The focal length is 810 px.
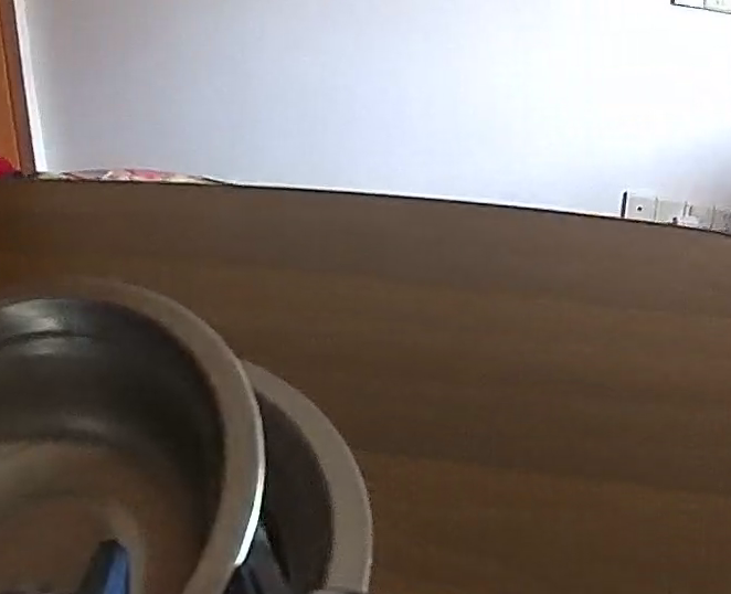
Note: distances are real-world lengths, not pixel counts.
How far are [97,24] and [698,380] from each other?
220.2cm

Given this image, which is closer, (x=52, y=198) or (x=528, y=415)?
(x=528, y=415)

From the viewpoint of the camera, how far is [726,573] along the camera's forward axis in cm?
22.5

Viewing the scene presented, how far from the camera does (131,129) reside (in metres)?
2.294

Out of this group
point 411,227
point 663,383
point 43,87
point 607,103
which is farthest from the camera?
point 43,87

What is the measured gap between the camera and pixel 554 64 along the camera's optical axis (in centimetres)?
196.8

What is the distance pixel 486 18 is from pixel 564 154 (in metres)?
0.395

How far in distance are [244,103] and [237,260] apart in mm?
1869

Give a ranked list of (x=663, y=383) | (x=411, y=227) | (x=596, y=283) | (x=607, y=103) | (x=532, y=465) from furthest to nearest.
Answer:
(x=607, y=103) → (x=411, y=227) → (x=596, y=283) → (x=663, y=383) → (x=532, y=465)

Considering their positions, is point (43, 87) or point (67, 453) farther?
point (43, 87)

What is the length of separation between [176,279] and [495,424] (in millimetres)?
178

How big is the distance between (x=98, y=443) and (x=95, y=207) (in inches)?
13.29

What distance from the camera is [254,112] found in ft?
7.187

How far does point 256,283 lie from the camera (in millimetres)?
386

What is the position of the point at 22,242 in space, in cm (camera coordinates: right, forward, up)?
(-19.0, 42.8, 3.3)

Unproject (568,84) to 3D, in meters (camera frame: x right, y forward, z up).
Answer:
(0.526, 1.980, 0.534)

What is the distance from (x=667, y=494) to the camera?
25.9cm

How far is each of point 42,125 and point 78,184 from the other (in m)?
2.055

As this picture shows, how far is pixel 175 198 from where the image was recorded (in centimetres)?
48.9

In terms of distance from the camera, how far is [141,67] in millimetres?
2199

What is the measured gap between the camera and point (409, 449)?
0.277 meters

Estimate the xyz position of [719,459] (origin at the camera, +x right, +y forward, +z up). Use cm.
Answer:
(13.1, 27.4, -5.5)

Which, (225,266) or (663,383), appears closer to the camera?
(663,383)
